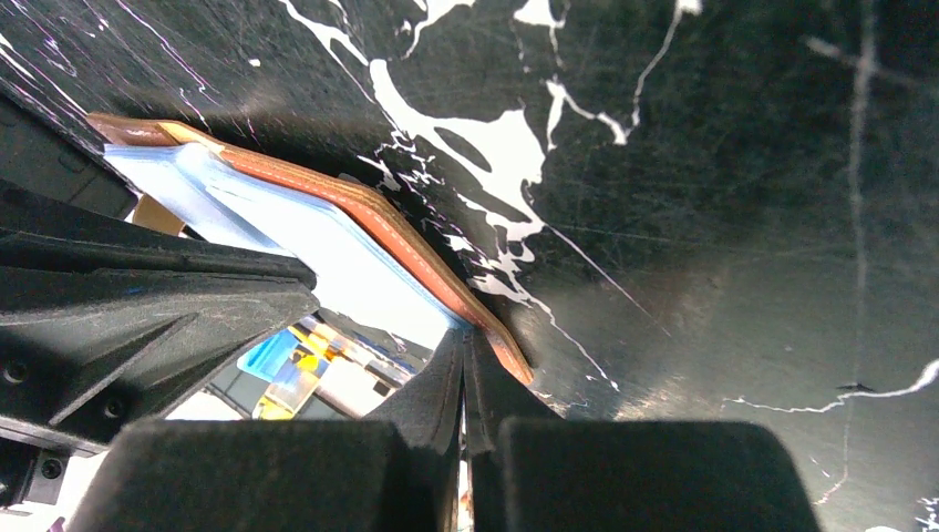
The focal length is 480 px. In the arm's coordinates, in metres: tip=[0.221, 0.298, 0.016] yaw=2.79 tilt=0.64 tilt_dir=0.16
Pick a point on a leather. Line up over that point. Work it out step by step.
Leather: pixel (363, 204)
Spot straight below the gripper: (472, 319)
Offset right in the image ≈ -0.023 m
Offset up in the image ≈ 0.059 m
Image right, in the arm's axes = (cos(yaw), sin(yaw)) = (cos(2.79), sin(2.79)) = (-0.939, 0.344)
Image up, in the arm's axes = (-sin(yaw), cos(yaw)) = (-0.344, -0.939)
Move = offset right × image right + offset up × image up = -0.023 × (-0.939, 0.344) + 0.059 × (-0.344, -0.939) = (0.001, -0.063) m
Goal = tip + move = (0.221, 0.298) + (0.001, -0.063) = (0.222, 0.235) m
Distance to move = √(0.001² + (-0.063)²) = 0.063 m
Already lined up (within 0.02 m)? 0.063 ≥ 0.02, so no
